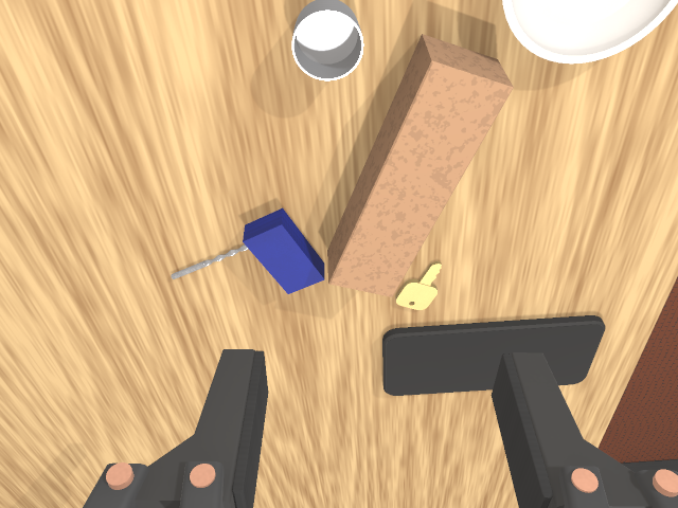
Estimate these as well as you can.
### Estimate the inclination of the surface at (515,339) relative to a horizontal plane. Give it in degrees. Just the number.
0

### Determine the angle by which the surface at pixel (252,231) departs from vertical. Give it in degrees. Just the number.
1

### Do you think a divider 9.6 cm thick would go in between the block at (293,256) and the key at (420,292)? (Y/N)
N.

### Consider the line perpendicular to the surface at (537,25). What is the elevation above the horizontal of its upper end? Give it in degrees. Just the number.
54

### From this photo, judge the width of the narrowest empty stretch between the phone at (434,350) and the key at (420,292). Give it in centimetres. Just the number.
2.0

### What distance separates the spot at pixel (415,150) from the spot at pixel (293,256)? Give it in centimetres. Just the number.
10.4

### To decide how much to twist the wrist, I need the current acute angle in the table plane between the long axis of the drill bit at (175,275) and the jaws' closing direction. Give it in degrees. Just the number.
26

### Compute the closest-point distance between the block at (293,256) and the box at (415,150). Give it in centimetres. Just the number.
0.7

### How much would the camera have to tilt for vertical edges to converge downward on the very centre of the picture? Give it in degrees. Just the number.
43

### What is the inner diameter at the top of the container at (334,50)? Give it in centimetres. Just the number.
3.0

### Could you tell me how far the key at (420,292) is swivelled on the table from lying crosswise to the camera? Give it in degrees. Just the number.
68

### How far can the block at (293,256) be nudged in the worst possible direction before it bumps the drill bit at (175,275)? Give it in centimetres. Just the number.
0.6

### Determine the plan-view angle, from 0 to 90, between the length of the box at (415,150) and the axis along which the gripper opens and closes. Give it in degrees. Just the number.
72

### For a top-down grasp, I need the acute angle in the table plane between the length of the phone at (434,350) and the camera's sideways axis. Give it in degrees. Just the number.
3

